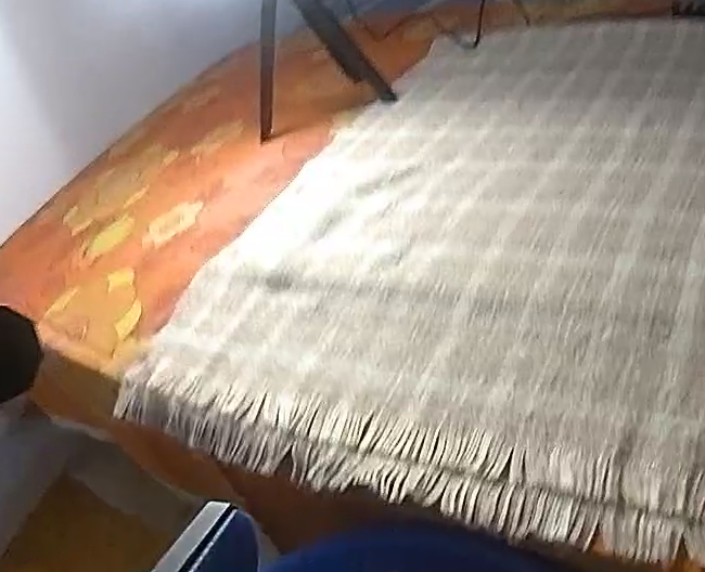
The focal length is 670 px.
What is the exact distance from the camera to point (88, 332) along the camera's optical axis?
1.682ft

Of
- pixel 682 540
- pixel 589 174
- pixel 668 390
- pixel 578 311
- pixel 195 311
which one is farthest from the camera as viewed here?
pixel 195 311

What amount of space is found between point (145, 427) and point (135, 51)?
70.9 centimetres

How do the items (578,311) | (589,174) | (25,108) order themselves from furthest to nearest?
1. (25,108)
2. (589,174)
3. (578,311)

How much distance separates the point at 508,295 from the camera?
0.343 meters

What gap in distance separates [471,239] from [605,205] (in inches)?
3.27

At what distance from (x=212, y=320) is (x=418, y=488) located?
0.695 ft

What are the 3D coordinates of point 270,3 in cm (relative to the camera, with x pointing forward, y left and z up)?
(58.6, 8.8, 26.1)

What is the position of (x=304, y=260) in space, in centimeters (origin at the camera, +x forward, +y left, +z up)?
(43.8, 3.2, 1.7)

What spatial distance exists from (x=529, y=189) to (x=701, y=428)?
0.212 metres

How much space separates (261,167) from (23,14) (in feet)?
1.609

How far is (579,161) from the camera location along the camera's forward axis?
0.418 meters

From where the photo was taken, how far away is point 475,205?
1.375 feet

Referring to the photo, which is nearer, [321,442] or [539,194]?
[321,442]

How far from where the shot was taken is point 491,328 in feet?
1.090

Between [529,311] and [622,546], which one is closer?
[622,546]

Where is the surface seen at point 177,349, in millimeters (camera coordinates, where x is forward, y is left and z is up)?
(429, 117, -40)

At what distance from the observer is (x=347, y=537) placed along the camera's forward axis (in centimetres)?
32.9

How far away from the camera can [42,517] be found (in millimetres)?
839

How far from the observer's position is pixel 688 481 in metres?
0.227

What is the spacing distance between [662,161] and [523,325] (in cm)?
16.1

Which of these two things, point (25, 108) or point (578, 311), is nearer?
point (578, 311)

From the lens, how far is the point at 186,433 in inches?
14.92
